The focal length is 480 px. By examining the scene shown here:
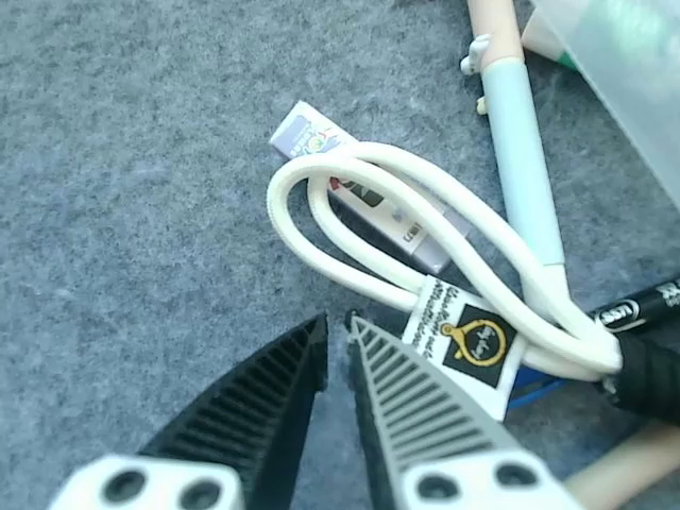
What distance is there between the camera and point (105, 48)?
166 mm

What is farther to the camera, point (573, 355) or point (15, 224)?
point (15, 224)

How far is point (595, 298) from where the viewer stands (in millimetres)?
130

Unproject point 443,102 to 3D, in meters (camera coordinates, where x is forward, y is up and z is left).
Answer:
(0.144, 0.045, -0.031)

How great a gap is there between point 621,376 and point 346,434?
0.071m

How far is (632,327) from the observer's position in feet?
0.391

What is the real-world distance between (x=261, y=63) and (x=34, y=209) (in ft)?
0.298

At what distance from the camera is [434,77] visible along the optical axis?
0.478 feet

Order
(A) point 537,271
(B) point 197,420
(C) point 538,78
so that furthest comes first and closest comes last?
1. (C) point 538,78
2. (A) point 537,271
3. (B) point 197,420

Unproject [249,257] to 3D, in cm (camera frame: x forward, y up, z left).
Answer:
(14.8, -0.1, 2.8)

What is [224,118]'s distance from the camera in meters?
0.155

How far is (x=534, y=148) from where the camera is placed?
5.10 inches

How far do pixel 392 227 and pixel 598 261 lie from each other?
0.058m

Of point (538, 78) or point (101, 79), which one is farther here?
point (101, 79)

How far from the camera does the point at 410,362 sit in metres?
0.111

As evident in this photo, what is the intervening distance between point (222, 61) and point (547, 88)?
0.101 metres

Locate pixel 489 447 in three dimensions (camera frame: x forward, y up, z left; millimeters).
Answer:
(84, -34, -26)

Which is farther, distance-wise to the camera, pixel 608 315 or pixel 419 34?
pixel 419 34

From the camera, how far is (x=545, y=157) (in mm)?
137

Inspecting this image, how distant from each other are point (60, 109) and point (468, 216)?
0.142 meters

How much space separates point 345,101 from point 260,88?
0.028m

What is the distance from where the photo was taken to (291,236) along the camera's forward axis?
0.129m

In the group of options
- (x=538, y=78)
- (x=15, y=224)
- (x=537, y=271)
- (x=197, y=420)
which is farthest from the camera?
(x=15, y=224)
